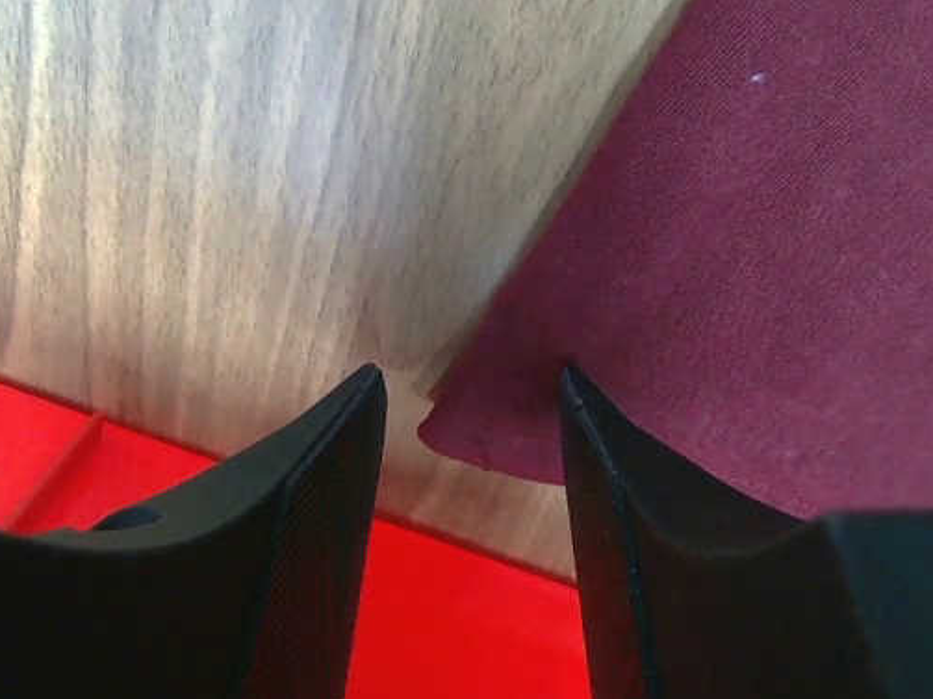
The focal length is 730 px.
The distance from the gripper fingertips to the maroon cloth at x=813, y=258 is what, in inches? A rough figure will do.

approximately 3 inches

